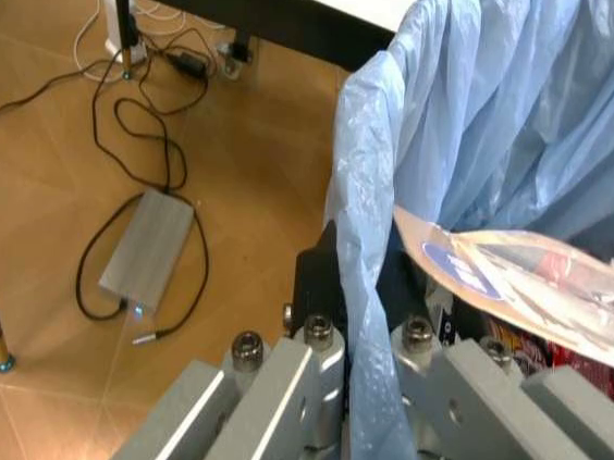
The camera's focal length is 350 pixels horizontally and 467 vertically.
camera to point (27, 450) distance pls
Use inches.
27.7 in

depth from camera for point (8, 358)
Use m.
0.741 m

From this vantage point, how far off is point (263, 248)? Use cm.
105.5 cm

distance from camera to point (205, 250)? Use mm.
999 mm

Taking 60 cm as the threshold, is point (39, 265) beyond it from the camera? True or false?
true

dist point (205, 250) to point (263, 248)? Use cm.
16.7 cm

